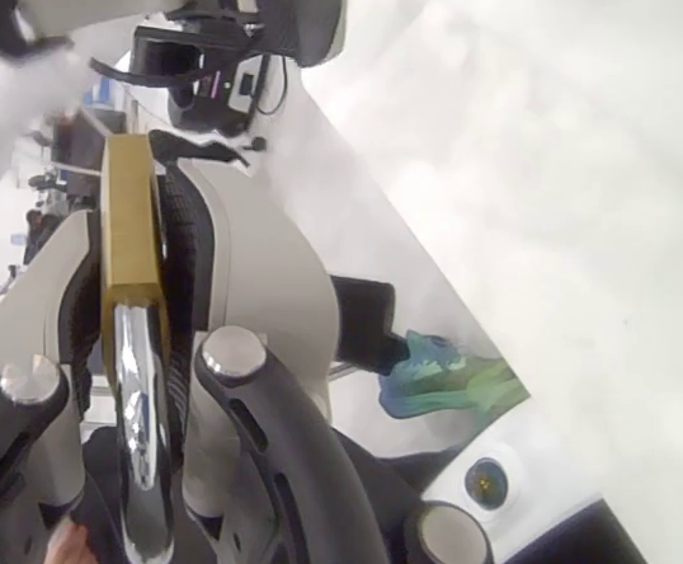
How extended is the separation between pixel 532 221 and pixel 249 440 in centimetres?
25.3

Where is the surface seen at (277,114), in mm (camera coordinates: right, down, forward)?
(-266, -714, 2638)

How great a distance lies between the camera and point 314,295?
102 mm

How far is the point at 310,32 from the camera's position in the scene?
154 millimetres

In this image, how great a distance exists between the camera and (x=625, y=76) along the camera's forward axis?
10.55 inches

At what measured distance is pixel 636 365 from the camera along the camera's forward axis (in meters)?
0.264

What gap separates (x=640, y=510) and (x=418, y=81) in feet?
0.827

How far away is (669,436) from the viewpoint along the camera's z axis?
9.88 inches

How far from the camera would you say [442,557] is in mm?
80

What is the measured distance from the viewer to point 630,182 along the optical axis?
26.7 centimetres

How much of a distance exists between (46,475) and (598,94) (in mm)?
265

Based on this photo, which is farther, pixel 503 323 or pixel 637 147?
pixel 503 323

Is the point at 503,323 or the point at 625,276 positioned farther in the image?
the point at 503,323

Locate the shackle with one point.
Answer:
(145, 422)

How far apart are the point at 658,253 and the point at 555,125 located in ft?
0.246

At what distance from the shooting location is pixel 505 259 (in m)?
0.328

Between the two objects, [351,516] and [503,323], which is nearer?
[351,516]

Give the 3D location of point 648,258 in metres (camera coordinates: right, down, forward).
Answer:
(0.108, -0.009, 0.261)
